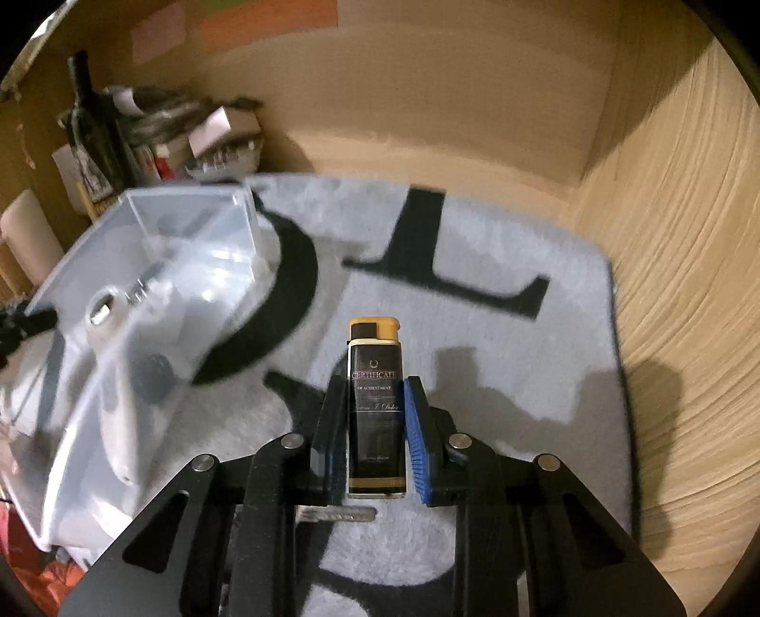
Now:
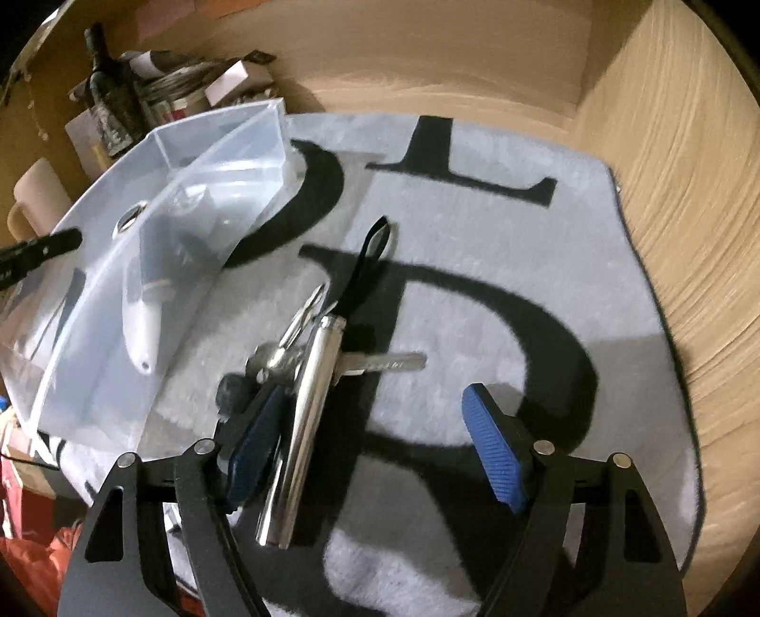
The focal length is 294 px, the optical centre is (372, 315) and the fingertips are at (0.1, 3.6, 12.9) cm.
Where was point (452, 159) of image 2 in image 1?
[438, 253]
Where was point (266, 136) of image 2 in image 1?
[234, 230]
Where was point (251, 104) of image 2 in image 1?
[217, 186]
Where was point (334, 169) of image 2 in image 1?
[308, 263]
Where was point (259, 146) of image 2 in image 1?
[228, 239]
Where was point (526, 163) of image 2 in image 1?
[519, 257]
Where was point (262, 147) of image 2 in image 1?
[231, 240]
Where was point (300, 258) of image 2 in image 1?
[265, 388]
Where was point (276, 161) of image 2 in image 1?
[245, 255]
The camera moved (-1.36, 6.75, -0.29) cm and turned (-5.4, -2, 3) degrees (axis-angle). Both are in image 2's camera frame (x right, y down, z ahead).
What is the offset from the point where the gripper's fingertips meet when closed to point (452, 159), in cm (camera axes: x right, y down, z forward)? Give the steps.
In image 1: (438, 253)
Lens distortion: too large to triangulate
Depth by eye ≈ 24.2 cm
Right of the camera ≈ 7.6 cm
Down from the camera ≈ -14.7 cm
From the fingertips = (right, down, depth) - fingertips = (7.6, -14.7, 24.2) - (0.1, 3.6, 12.9) = (7.5, -18.3, 11.3) cm
Between the fingers? no
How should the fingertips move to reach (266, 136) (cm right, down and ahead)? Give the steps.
In image 1: (234, 230)
Lens distortion: too large to triangulate
Depth by eye ≈ 18.1 cm
Right of the camera ≈ -8.0 cm
Down from the camera ≈ -13.5 cm
From the fingertips = (right, down, depth) - fingertips = (-8.0, -13.5, 18.1) - (0.1, 3.6, 12.9) = (-8.1, -17.1, 5.2) cm
Between the fingers? no
